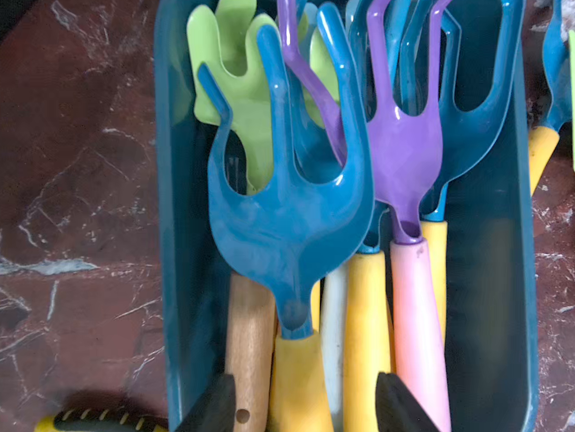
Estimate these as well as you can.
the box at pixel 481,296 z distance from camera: 16.6 cm.
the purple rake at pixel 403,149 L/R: Right.
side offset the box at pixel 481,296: 9.6 cm right.
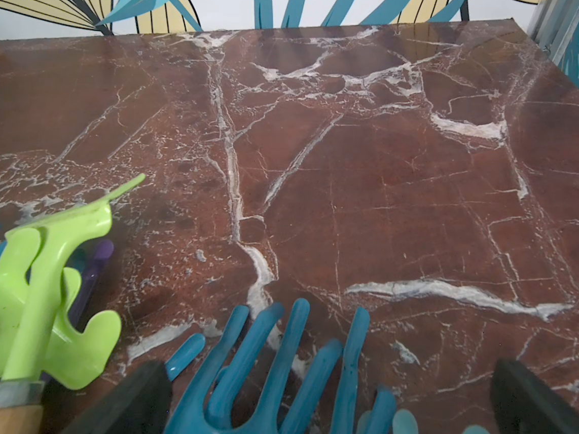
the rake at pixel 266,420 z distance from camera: 14.5 cm.
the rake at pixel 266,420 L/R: Left.
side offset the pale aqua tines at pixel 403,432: 3.4 cm right.
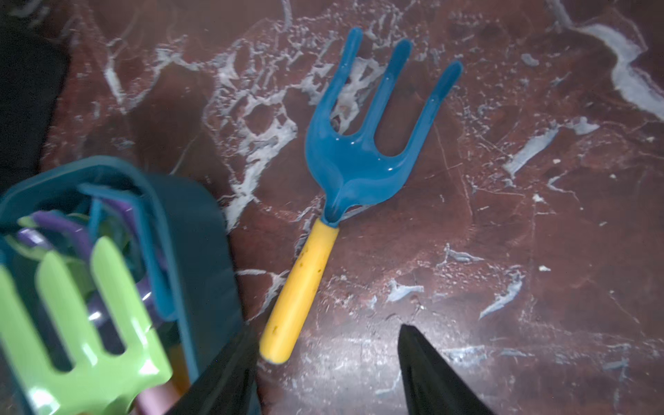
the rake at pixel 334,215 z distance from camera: 15.2 cm.
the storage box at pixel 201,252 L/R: Left.
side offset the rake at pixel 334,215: 0.4 cm right.
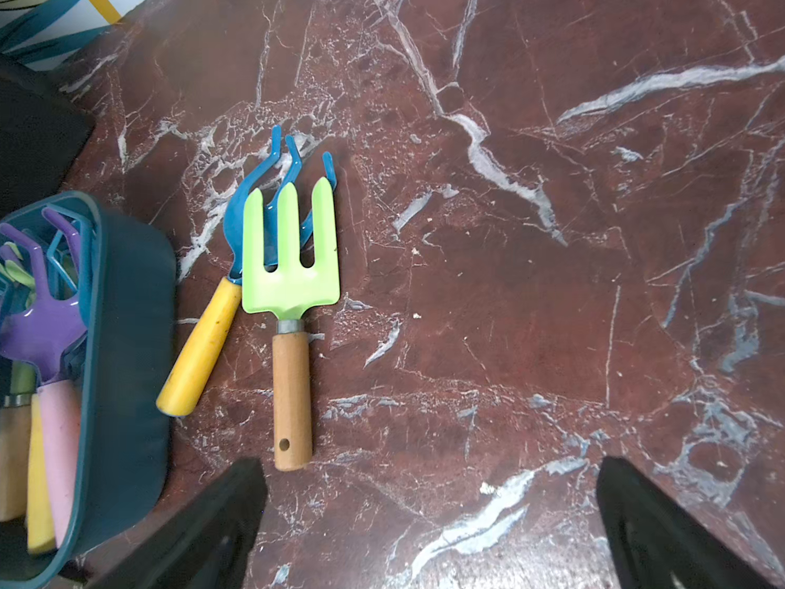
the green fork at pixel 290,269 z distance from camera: 25.5 cm.
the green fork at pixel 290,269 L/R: Left.
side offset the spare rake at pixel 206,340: 16.5 cm left.
